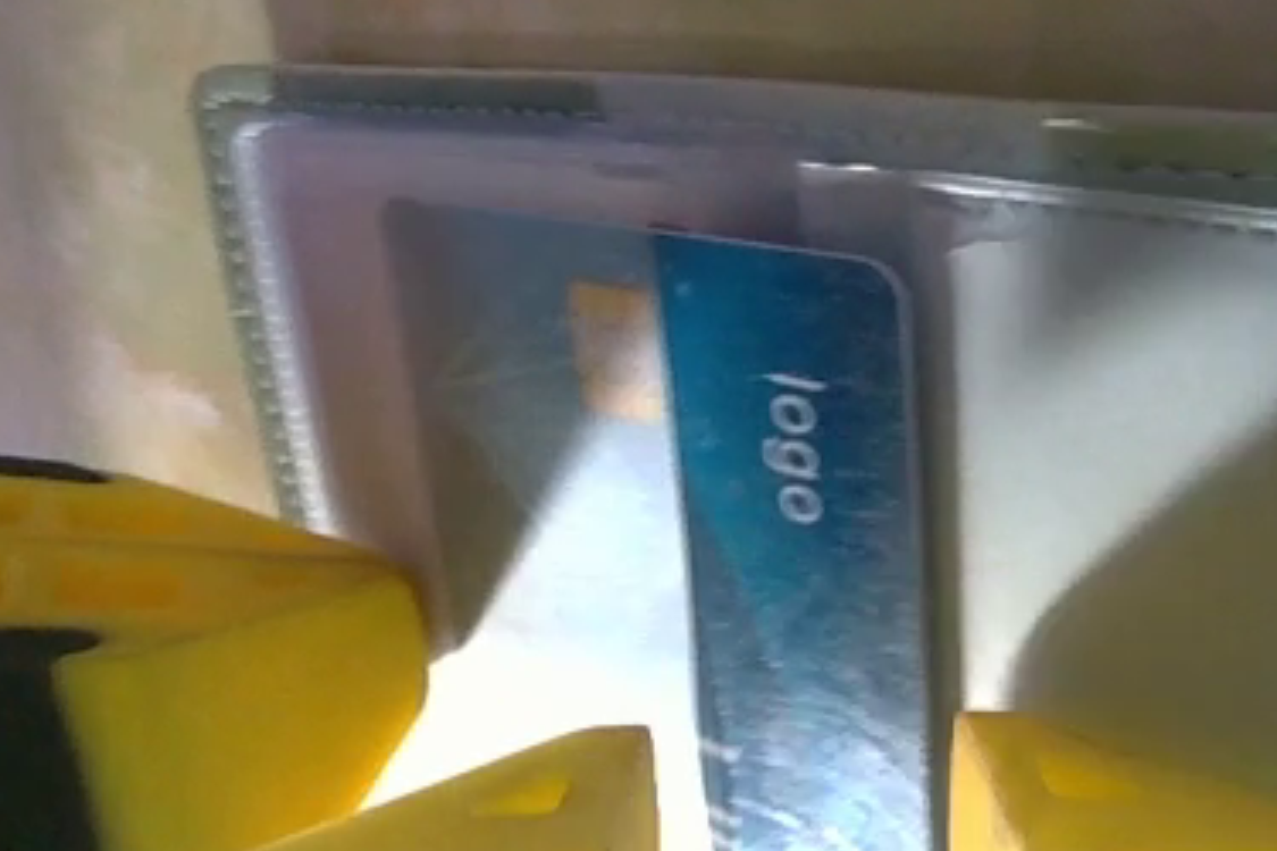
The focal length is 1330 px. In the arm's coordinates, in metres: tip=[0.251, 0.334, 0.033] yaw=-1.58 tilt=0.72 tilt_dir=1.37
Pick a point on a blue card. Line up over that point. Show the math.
Blue card: at (822, 570)
Where the gripper would land: (888, 714)
Offset right in the image ≈ -0.005 m
Offset up in the image ≈ 0.010 m
Image right, in the arm's axes = (cos(yaw), sin(yaw)) = (cos(-1.58), sin(-1.58)) = (-0.009, -1.000)
Image up, in the arm's axes = (-sin(yaw), cos(yaw)) = (1.000, -0.009)
Move = offset right * image right + offset up * image up = -0.005 * (-0.009, -1.000) + 0.010 * (1.000, -0.009) = (0.010, 0.005) m
Target = tip + move = (0.251, 0.334) + (0.010, 0.005) = (0.261, 0.339) m
Distance to move = sqrt(0.010^2 + 0.005^2) = 0.011 m
Lined up already (within 0.02 m)? 0.011 < 0.02, so yes
